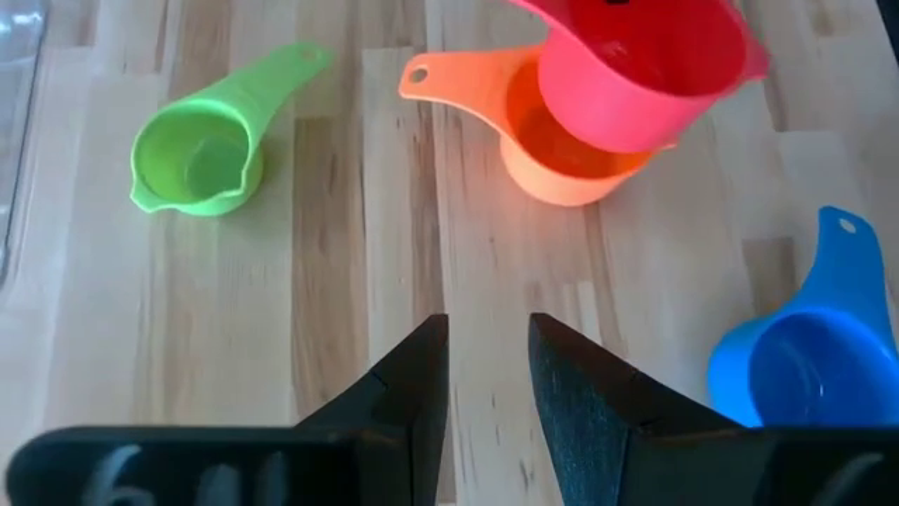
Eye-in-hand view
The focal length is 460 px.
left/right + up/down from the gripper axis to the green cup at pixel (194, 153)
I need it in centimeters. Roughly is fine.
The sideways and vertical offset from the gripper's axis to the green cup at pixel (194, 153) is 16 cm left and 2 cm up.
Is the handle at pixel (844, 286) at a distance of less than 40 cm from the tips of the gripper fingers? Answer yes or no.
Yes
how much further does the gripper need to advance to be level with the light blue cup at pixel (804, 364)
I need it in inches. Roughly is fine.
I'd say 5 in.
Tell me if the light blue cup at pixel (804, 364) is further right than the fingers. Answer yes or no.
Yes
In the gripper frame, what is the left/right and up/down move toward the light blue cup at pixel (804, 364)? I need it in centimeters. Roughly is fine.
The sideways and vertical offset from the gripper's axis to the light blue cup at pixel (804, 364) is 18 cm right and 8 cm down.
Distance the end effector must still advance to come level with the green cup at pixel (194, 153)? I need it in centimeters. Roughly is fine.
The green cup at pixel (194, 153) is 17 cm ahead.
